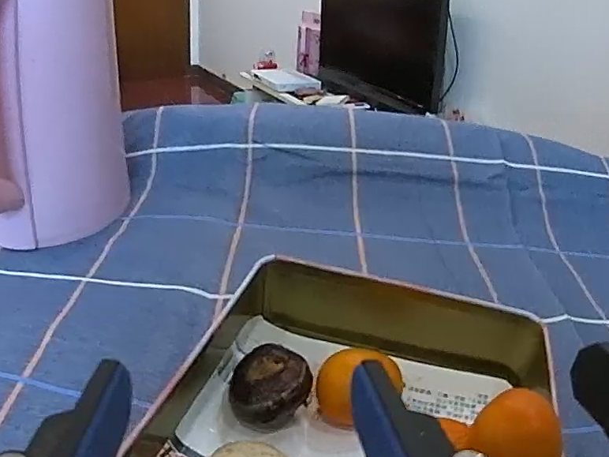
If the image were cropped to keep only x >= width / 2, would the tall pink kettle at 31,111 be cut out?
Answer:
Yes.
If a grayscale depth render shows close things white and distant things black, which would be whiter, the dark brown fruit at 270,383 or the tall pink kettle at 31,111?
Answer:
The dark brown fruit.
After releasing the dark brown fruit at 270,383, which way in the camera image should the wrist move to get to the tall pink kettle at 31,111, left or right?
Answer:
Left.
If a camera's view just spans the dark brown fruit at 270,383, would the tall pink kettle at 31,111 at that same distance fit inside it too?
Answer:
No.
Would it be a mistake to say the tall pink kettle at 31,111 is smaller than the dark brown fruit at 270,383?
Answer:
Yes.
